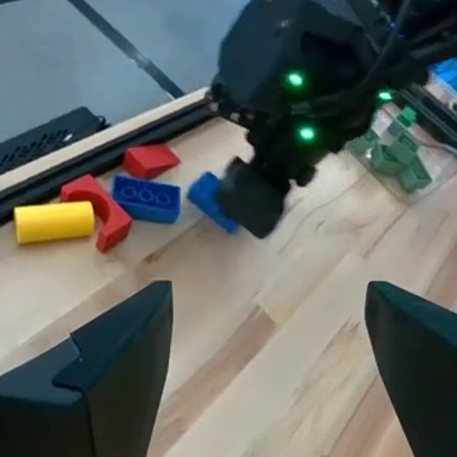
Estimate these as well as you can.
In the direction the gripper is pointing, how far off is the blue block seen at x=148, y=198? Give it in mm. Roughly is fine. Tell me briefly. 310 millimetres or so.
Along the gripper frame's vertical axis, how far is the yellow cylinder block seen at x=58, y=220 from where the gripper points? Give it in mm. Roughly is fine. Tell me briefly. It's 68 millimetres down.
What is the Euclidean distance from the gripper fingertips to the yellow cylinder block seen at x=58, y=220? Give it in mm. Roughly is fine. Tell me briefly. About 301 millimetres.
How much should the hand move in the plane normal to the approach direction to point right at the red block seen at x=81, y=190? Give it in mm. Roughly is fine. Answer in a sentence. The gripper should go 141 millimetres to the left and 49 millimetres down.
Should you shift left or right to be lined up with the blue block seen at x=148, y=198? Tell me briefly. From what I can see, left.
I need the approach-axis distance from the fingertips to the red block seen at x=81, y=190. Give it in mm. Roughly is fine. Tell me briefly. 277 millimetres or so.
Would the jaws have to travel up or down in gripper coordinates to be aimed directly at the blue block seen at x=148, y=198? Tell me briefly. Shift down.
